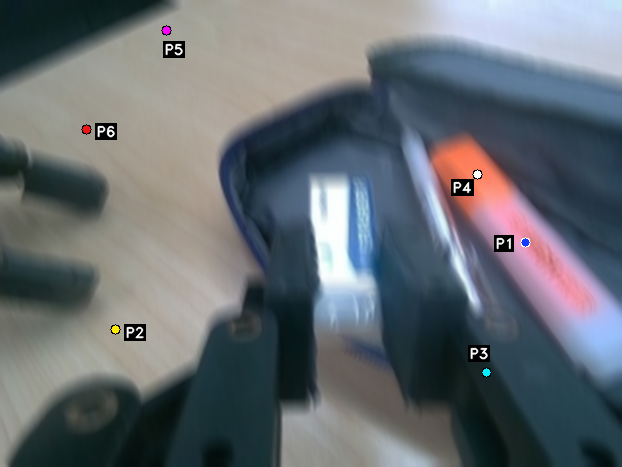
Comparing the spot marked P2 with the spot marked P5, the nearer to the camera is the spot marked P2.
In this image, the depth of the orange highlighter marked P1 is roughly 17 cm.
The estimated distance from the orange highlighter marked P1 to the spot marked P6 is 30 cm.
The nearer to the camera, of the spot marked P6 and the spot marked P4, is the spot marked P4.
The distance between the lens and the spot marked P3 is 6 cm.
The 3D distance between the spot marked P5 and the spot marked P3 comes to 45 cm.
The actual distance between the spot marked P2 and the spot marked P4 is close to 18 cm.
